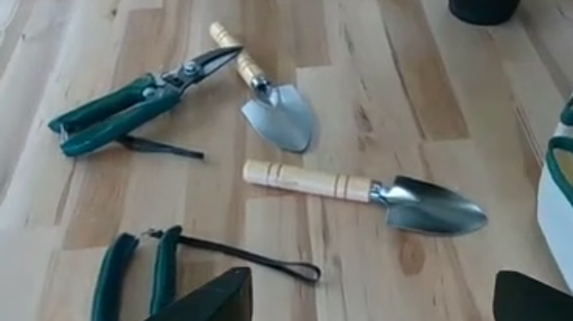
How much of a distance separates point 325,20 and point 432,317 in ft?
1.080

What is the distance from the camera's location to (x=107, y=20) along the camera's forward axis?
547 mm

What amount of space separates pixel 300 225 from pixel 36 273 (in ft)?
0.591

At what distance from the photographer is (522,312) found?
0.088 m

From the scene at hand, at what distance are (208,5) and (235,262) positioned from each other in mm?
321

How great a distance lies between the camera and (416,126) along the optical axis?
409 millimetres

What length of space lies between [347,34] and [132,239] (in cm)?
28.7

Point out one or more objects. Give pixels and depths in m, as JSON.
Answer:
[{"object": "trowel", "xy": [362, 194], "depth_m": 0.354}]

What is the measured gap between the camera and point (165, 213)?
370mm

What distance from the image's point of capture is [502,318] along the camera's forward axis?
0.098 meters

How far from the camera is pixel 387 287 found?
313 mm

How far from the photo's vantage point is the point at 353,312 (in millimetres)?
304

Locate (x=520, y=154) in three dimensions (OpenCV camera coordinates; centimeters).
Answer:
(18.3, -0.5, 38.0)

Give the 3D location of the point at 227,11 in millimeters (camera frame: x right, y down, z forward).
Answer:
(-59, -152, 543)

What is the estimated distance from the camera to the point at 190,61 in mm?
451

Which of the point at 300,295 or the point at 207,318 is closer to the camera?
the point at 207,318

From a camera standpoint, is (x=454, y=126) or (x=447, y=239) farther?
(x=454, y=126)

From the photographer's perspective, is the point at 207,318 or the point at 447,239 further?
the point at 447,239
